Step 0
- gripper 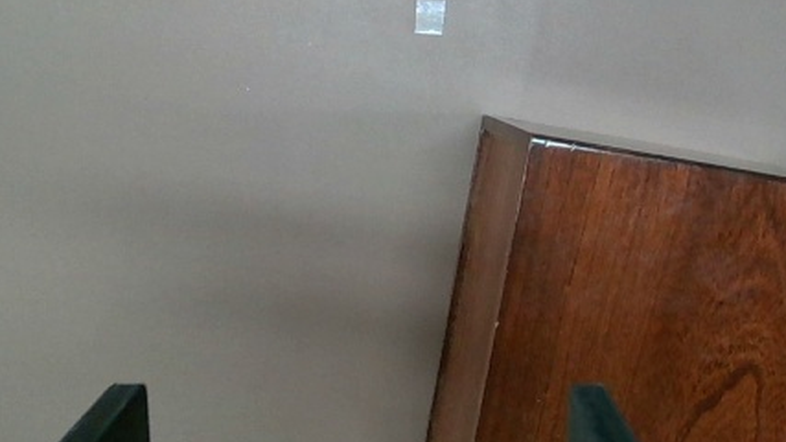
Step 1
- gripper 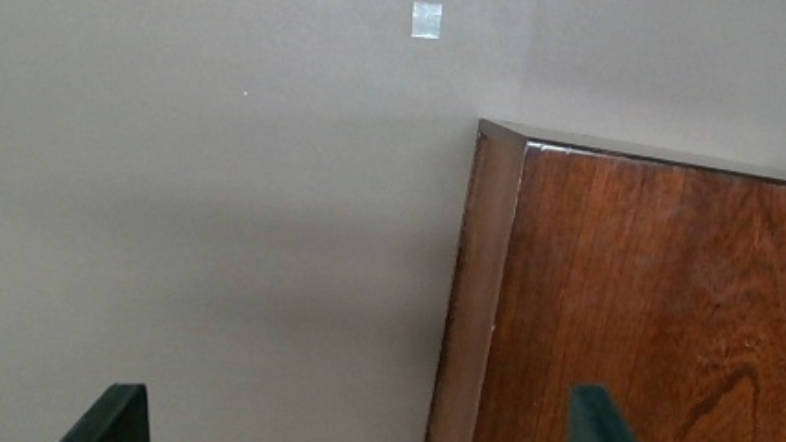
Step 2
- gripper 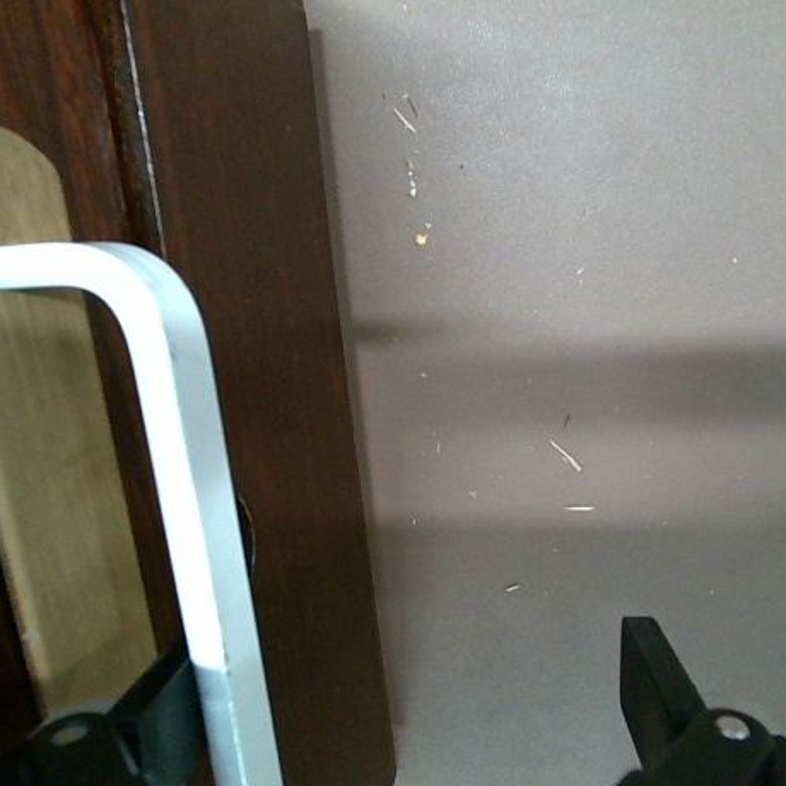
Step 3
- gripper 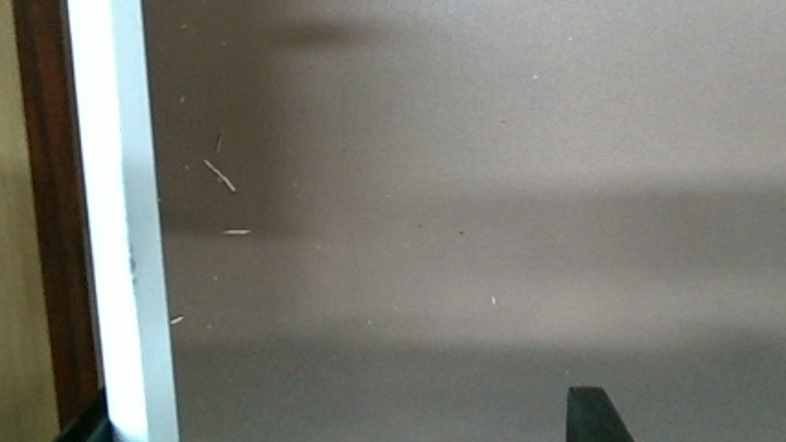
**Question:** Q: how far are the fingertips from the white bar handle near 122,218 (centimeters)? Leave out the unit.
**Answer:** 7.4

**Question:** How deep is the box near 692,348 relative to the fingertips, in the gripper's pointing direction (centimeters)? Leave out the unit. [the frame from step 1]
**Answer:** 25.4

